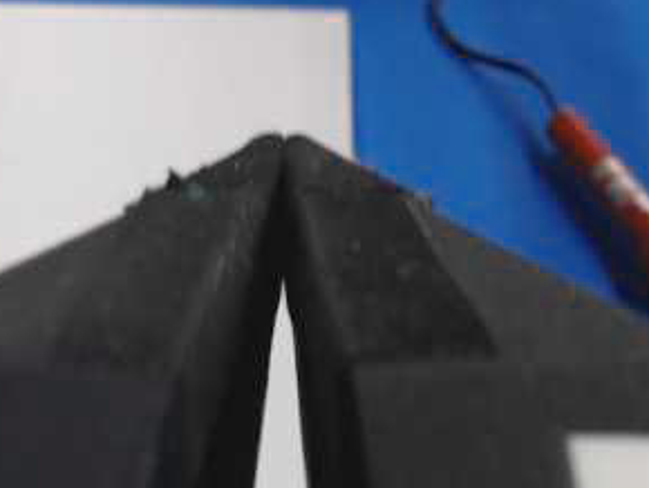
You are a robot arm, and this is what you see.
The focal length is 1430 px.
> Please identify which of the spot at x=34, y=401 and the spot at x=527, y=106 is nearest the camera.
The spot at x=34, y=401.
> Distance of the spot at x=352, y=43 from the lens? [cm]
Approx. 69.1 centimetres.
> Tell me the distance from the viewpoint to the spot at x=390, y=231. [cm]
Approx. 11.6 centimetres.
> What's the range from the camera to the spot at x=459, y=435? [cm]
Approx. 7.5 centimetres.
> i need the depth for the spot at x=477, y=280
[cm]
Approx. 10.1 centimetres.
> The spot at x=339, y=128 is how far from the camera? [cm]
Approx. 63.3 centimetres.
